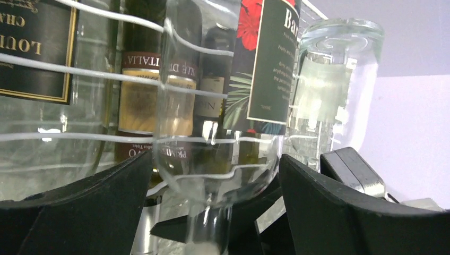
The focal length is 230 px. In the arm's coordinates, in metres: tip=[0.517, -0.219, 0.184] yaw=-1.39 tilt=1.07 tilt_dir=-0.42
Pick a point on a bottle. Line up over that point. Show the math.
Bottle: pixel (53, 102)
Spot straight below the gripper: (215, 155)
Error right in the image ≈ -0.073 m
Error up in the image ≈ 0.034 m
Image right, in the arm's axes = (cos(yaw), sin(yaw)) = (cos(-1.39), sin(-1.39)) = (0.180, -0.984)
Image up, in the arm's axes = (-sin(yaw), cos(yaw)) = (0.984, 0.180)
Move = error right × image right + error up × image up = -0.073 × (0.180, -0.984) + 0.034 × (0.984, 0.180) = (0.020, 0.078) m
Goal = tip + move = (0.517, -0.219) + (0.020, 0.078) = (0.537, -0.141) m
Distance to move = √(0.020² + 0.078²) = 0.081 m
Lined up before the move (within 0.02 m)? 0.081 ≥ 0.02, so no
